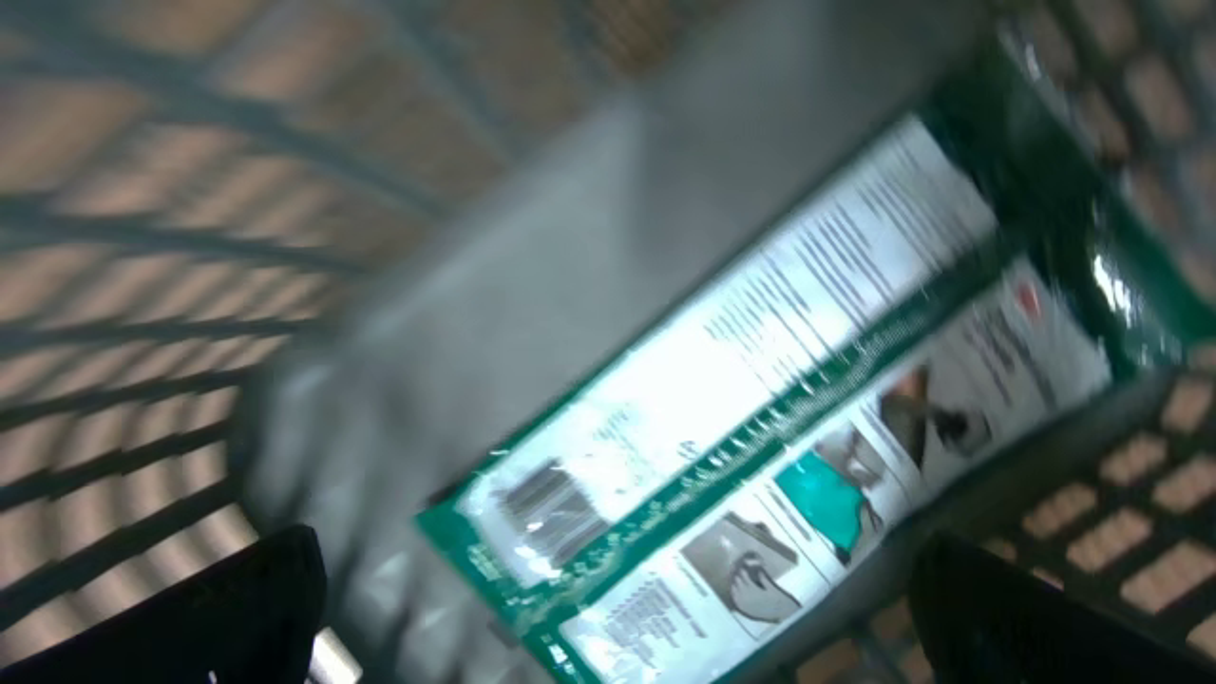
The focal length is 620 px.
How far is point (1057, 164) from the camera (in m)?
0.238
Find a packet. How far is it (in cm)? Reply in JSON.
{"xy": [960, 291], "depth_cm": 24.5}
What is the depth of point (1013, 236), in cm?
24.3
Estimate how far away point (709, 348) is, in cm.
25.0
